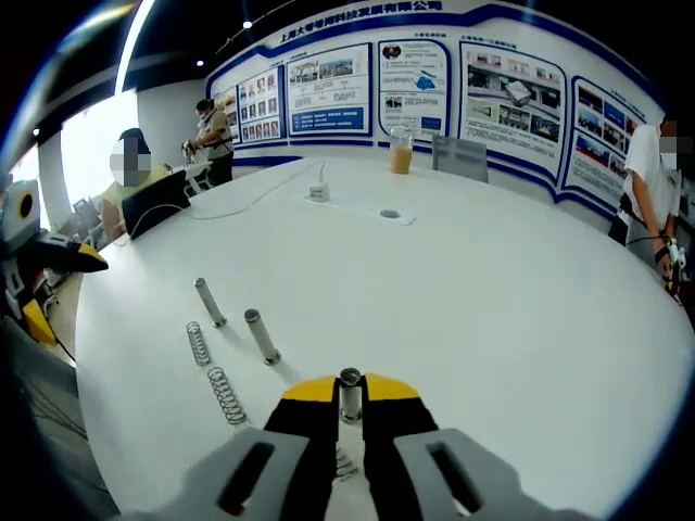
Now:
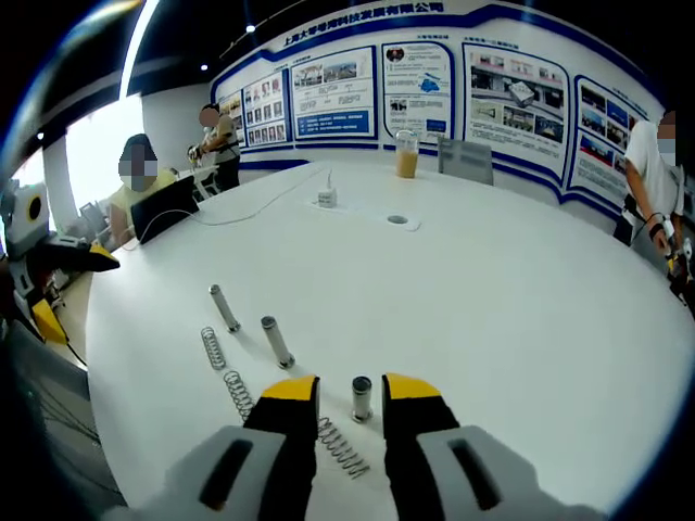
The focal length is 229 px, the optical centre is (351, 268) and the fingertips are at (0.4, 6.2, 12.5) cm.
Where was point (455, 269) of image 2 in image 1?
[450, 265]
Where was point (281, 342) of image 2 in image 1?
[266, 337]
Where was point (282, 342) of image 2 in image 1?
[267, 337]
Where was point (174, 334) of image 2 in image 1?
[161, 330]
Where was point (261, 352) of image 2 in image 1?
[245, 347]
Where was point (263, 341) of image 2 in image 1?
[247, 335]
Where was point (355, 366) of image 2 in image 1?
[341, 360]
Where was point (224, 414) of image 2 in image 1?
[209, 412]
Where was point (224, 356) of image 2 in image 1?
[208, 352]
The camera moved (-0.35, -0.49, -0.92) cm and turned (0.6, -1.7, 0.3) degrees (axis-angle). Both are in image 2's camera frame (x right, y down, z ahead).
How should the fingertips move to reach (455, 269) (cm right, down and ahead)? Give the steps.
Match in image 1: (450, 265)
Lens distortion: small
Corrected for the turn = (450, 265) rotated by (-0.6, 1.7, -0.3) degrees = (458, 267)
Shift in x = 458 − 455 = 3 px, too small to triangulate
Depth by eye ≈ 30.1 cm
Right of the camera ≈ 14.7 cm
Down from the camera ≈ 0.2 cm
From the fingertips = (right, down, depth) − fingertips = (14.7, 0.2, 30.1) − (0.4, 6.2, 12.5) = (14.3, -6.0, 17.6) cm
Between the fingers? no
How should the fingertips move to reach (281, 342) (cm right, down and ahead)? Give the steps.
Match in image 1: (266, 337)
Lens distortion: small
Corrected for the turn = (266, 337) rotated by (-0.6, 1.7, -0.3) degrees = (274, 339)
Shift in x = 274 − 281 = -7 px, too small to triangulate
Depth by eye ≈ 17.2 cm
Right of the camera ≈ -5.7 cm
Down from the camera ≈ 6.0 cm
From the fingertips = (right, down, depth) − fingertips = (-5.7, 6.0, 17.2) − (0.4, 6.2, 12.5) = (-6.1, -0.2, 4.7) cm
Between the fingers? no
